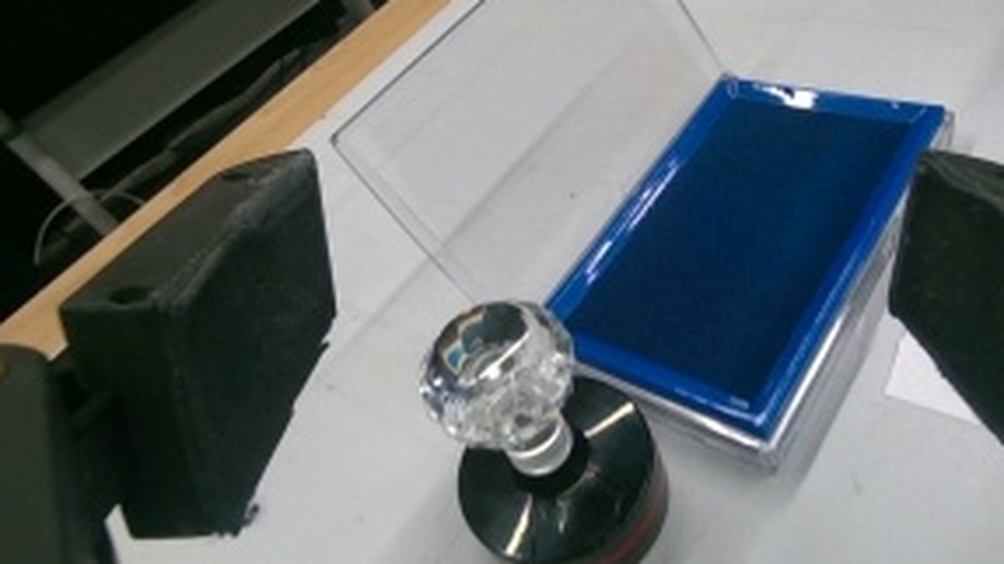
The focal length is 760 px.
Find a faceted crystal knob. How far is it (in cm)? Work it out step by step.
Position in the image: (498, 362)
Opposite edges: (421, 388), (568, 388)
Apparent span = 568 − 421 = 147 px
Actual span ≈ 3.1 cm
Depth = focal length × actual span / apparent span = 760 × 3.1 / 147 = 16.0 cm
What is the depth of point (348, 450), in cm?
24.9
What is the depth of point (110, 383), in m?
0.069
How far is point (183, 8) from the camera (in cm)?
156.6
